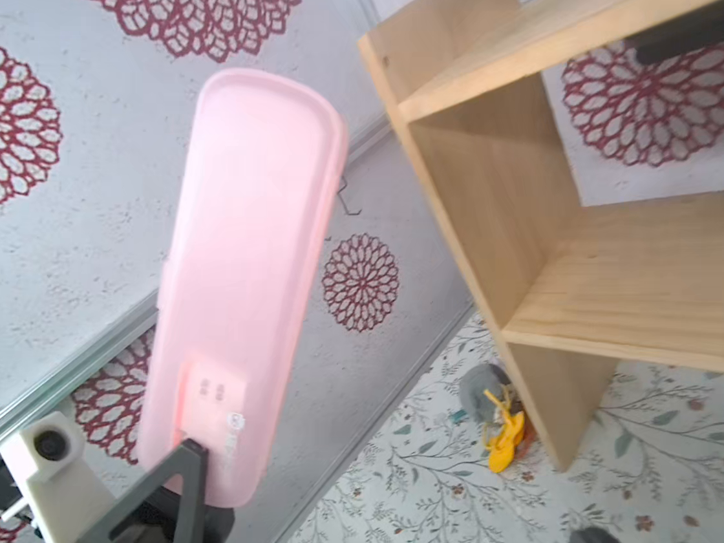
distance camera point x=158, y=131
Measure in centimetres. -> About 61.1 centimetres.
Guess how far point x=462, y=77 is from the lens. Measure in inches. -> About 11.3 inches.
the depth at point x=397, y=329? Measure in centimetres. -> About 85.9 centimetres.
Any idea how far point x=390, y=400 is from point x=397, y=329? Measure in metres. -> About 0.133 metres.
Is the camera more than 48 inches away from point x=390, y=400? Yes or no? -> No.
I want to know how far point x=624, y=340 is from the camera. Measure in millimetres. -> About 332 millimetres.
